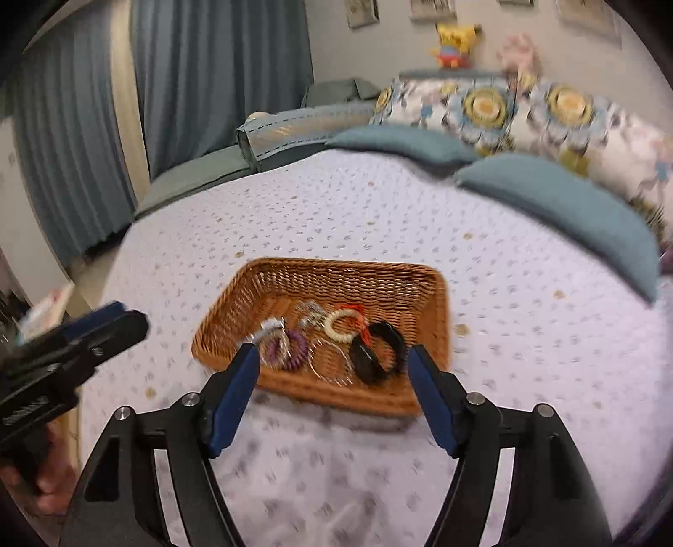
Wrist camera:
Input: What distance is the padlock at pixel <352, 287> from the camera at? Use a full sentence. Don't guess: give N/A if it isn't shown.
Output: N/A
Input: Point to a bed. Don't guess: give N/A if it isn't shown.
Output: <526, 337>
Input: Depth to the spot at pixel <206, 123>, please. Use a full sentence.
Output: From the viewpoint of this photo, the spot at pixel <206, 123> is 169.4 cm away.
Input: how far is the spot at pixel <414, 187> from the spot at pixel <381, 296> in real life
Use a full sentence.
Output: The Euclidean distance from the spot at pixel <381, 296> to the spot at pixel <414, 187> measures 45.5 cm.
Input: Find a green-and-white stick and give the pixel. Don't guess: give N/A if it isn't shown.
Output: N/A
